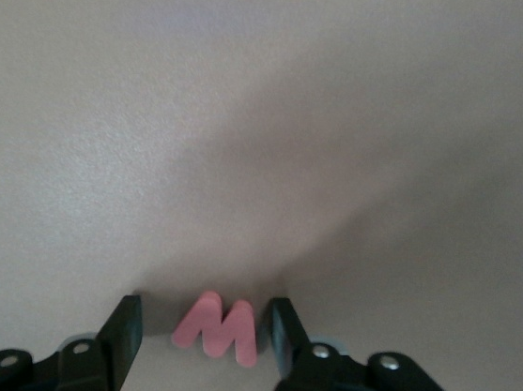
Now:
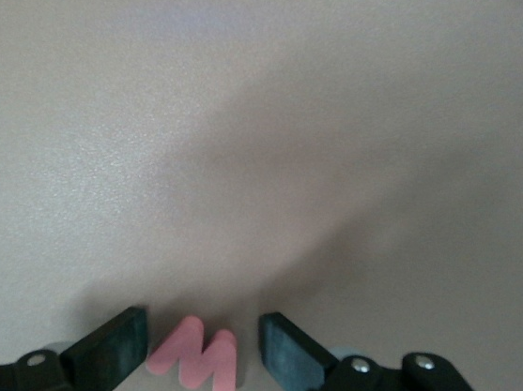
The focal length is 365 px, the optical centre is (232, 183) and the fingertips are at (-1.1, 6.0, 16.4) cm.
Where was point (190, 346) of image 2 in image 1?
[210, 318]
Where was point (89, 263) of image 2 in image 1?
[115, 243]
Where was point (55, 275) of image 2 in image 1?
[83, 253]
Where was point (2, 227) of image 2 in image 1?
[34, 208]
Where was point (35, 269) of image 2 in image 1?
[64, 248]
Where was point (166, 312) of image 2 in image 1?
[188, 288]
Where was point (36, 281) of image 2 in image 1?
[65, 259]
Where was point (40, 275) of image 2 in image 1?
[69, 253]
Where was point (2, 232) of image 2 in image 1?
[34, 213]
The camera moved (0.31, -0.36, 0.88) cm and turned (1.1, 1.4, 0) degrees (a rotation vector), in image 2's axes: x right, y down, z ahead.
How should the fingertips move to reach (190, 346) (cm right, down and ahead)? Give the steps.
Same point in image 1: (210, 318)
Lens distortion: small
Corrected for the turn = (210, 318) rotated by (-1.1, -1.4, 0) degrees = (201, 326)
Disparity in y = 326 - 346 = -20 px
Pixels from centre = 326 - 183 = 143 px
Depth = (focal length × move down - pixels from centre × move ahead) / disparity = (365 × (-0.36) - 143 × 0.88) / (-20) = (-131.4 - 125.84) / (-20) = -257.24 / (-20) = 12.9 cm
Right of the camera = (x - centre x) × depth / focal length = (190 - 232) × 12.9 / 365 = -1.5 cm
Down from the camera = (y - centre y) × depth / focal length = (346 - 183) × 12.9 / 365 = 5.8 cm
From the fingertips = (right, down, depth) - fingertips = (-1.5, 5.8, 12.9) - (-1.1, 6.0, 16.4) = (-0.4, -0.2, -3.5) cm
Between the fingers? maybe
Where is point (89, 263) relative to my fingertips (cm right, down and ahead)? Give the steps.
Same point in image 1: (115, 243)
Lens distortion: small
Corrected for the turn = (115, 243) rotated by (-1.1, -1.4, 0) degrees = (105, 251)
Disparity in x = 105 - 89 = 16 px
Pixels from centre = 105 - 232 = -127 px
Depth = (focal length × move right - pixels from centre × move ahead) / disparity = (365 × 0.31 - (-127) × 0.88) / 16 = (113.15 - (-111.76)) / 16 = 224.91 / 16 = 14.1 cm
Right of the camera = (x - centre x) × depth / focal length = (89 - 232) × 14.1 / 365 = -5.5 cm
Down from the camera = (y - centre y) × depth / focal length = (263 - 183) × 14.1 / 365 = 3.1 cm
From the fingertips = (right, down, depth) - fingertips = (-5.5, 3.1, 14.1) - (-1.1, 6.0, 16.4) = (-4.4, -2.9, -2.3) cm
Between the fingers? no
